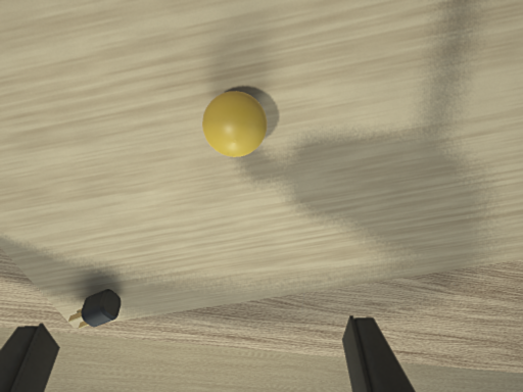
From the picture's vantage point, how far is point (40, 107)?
245 mm

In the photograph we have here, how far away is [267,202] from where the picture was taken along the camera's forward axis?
30.5 cm

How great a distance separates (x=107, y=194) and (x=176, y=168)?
2.35 inches

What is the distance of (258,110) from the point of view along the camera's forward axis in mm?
226

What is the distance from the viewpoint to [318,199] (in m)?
0.305

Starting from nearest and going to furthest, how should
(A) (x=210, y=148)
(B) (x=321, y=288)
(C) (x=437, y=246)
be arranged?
1. (A) (x=210, y=148)
2. (C) (x=437, y=246)
3. (B) (x=321, y=288)

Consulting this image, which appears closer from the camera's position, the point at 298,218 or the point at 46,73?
the point at 46,73

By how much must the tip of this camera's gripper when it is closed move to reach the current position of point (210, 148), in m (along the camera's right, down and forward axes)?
(-0.018, -0.075, 0.152)

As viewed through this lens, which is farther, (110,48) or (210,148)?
(210,148)

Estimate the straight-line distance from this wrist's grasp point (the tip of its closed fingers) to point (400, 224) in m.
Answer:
0.250

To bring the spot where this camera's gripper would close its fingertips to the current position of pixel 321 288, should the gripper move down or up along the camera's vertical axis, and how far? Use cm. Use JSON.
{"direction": "down", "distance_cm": 4.9}

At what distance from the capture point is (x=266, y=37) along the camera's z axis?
8.84 inches

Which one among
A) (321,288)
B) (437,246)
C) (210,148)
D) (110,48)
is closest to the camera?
(110,48)

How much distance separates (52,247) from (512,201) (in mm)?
385

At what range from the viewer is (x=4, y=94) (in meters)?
0.239

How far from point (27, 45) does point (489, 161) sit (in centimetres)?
31.9

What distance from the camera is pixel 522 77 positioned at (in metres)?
0.248

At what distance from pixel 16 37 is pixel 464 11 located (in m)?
0.256

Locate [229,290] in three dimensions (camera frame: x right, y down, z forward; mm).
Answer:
(-31, 92, 374)

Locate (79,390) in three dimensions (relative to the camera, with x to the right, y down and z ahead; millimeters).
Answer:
(-1094, 1168, 2309)

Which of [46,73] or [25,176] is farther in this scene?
[25,176]

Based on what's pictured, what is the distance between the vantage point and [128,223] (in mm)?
312

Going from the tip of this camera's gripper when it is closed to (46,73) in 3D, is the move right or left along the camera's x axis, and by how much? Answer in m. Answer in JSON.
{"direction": "left", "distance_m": 0.111}

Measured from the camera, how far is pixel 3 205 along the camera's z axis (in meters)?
0.294

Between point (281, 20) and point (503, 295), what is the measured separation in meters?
0.366

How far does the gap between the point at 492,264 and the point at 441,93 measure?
0.206 m

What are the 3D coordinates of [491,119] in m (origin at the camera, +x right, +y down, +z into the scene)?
(0.159, -0.053, 0.266)
